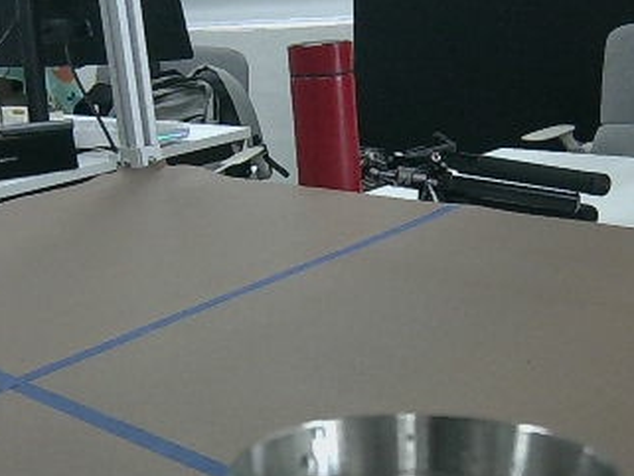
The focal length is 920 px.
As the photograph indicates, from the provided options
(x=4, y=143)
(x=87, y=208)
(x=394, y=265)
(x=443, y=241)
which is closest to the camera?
(x=394, y=265)

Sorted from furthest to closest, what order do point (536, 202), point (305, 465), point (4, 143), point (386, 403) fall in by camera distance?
point (4, 143)
point (536, 202)
point (386, 403)
point (305, 465)

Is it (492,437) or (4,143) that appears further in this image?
(4,143)

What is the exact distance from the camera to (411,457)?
19.9 cm

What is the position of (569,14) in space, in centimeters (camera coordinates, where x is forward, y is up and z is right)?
(244.5, 58.6, 66.5)

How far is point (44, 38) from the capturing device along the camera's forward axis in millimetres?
1823

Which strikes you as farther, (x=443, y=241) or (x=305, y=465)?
(x=443, y=241)

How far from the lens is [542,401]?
1.311 feet

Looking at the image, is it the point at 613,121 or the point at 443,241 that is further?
the point at 613,121

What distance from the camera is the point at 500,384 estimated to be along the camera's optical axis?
0.420 meters

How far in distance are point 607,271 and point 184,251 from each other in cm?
29.8

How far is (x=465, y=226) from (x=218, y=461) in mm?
360

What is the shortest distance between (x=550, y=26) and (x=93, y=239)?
2010mm

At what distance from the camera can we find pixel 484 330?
0.486 metres

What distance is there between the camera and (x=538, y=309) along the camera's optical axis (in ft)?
1.669

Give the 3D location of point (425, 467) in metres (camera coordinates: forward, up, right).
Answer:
(0.198, -0.050, 0.024)

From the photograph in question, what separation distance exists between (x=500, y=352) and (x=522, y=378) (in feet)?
0.102

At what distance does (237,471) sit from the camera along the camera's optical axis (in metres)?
0.182

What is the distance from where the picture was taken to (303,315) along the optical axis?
53.0 cm

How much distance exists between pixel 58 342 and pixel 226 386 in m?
0.125

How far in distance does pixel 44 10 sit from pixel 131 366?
147.8cm

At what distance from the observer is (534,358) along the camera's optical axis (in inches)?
17.49

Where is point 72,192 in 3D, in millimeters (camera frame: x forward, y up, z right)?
(908, 44, -239)
